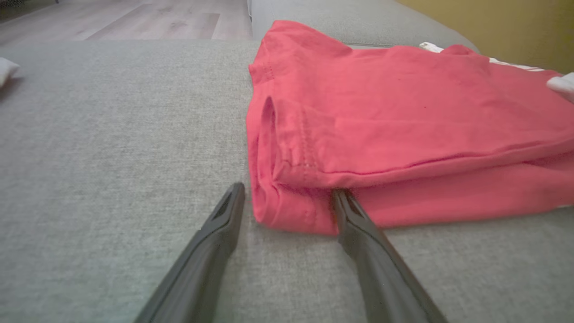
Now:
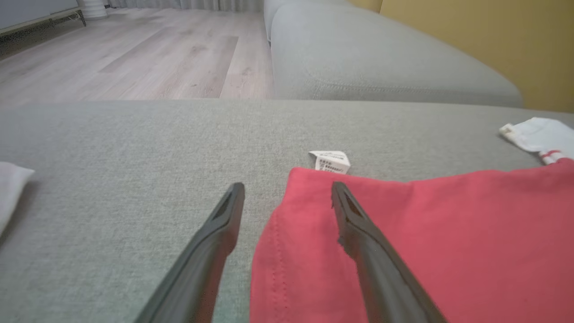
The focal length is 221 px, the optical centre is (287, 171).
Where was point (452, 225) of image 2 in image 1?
[373, 99]
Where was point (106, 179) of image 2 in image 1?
[84, 72]
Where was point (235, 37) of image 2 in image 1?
[216, 14]
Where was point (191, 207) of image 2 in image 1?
[156, 84]
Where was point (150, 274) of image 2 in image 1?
[119, 116]
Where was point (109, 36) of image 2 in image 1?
[84, 12]
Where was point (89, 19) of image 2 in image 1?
out of view
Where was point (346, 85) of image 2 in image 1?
hidden
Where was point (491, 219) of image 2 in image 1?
[407, 96]
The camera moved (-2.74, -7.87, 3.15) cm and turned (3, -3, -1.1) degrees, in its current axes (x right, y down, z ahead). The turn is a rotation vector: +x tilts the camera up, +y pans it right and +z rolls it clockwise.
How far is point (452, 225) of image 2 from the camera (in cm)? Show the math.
In image 1: (373, 99)
Lens distortion: small
Without the rotation = (373, 99) rotated by (-3, 3, 1.1) degrees = (386, 112)
Disparity in y = 112 − 225 = -113 px
Pixels from centre = 112 − 171 = -59 px
Depth = (focal length × move down − pixels from centre × move ahead) ÷ disparity = (221 × (-7.87) − (-59) × 3.15) ÷ (-113) = (-1739.27 − (-185.85)) ÷ (-113) = -1553.42 ÷ (-113) = 13.7 cm
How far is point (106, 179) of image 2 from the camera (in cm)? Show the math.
In image 1: (84, 72)
Lens distortion: too large to triangulate
Depth ≈ 14.8 cm
